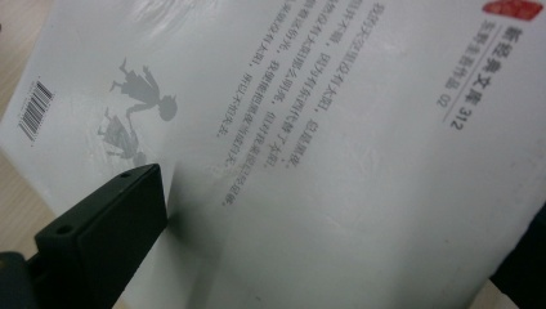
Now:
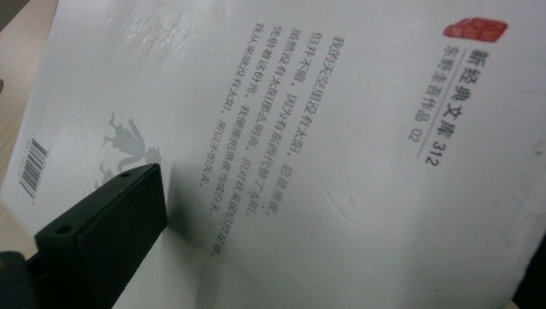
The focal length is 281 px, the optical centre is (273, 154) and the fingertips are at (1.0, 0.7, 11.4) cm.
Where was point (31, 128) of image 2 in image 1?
[37, 69]
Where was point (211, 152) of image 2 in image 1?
[234, 104]
